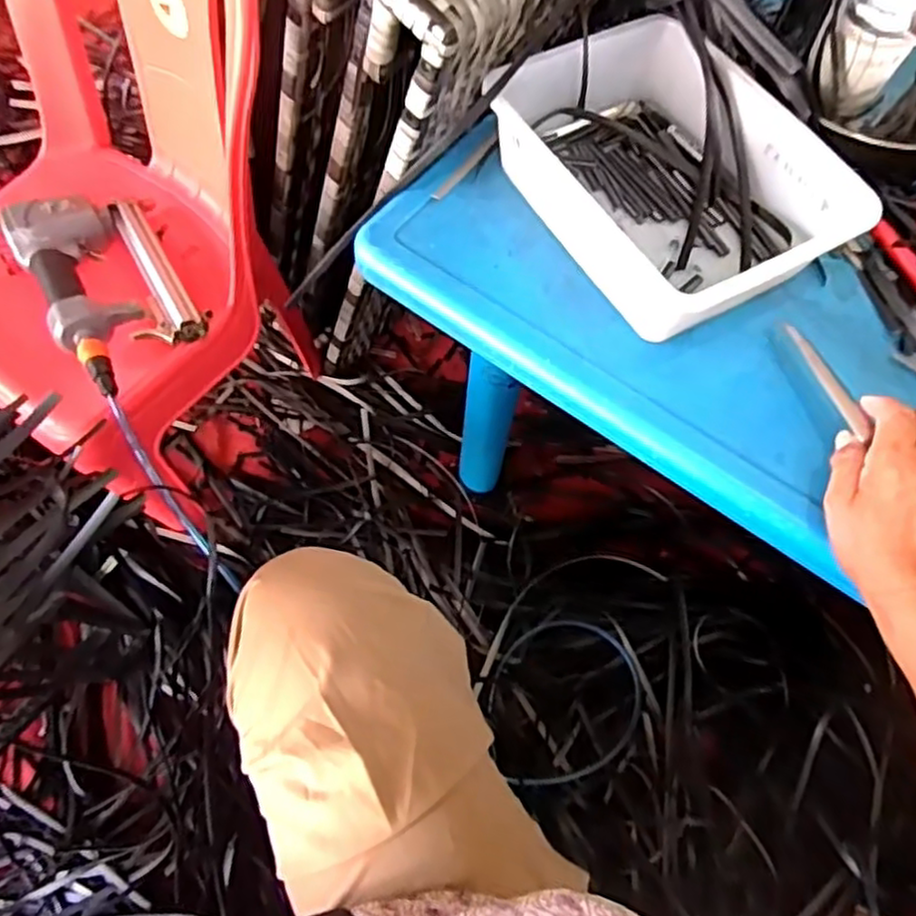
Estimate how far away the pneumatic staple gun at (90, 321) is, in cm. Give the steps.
Edges: (7, 207), (116, 397)
Real size ≈ 22.6 cm
Size in the image = √((116 − 7)² + (397 − 207)²) = 219 px
Focal length ≈ 700 px
Distance from the camera = focal length × real size ÷ size in the image = 700 × 22.6 ÷ 219 = 72.2 cm
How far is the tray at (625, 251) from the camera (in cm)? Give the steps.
Edges: (562, 45), (772, 289)
Real size ≈ 26.6 cm
Size in the image = √((772 − 562)² + (289 − 45)²) = 322 px
Distance from the camera = focal length × real size ÷ size in the image = 700 × 26.6 ÷ 322 = 57.8 cm
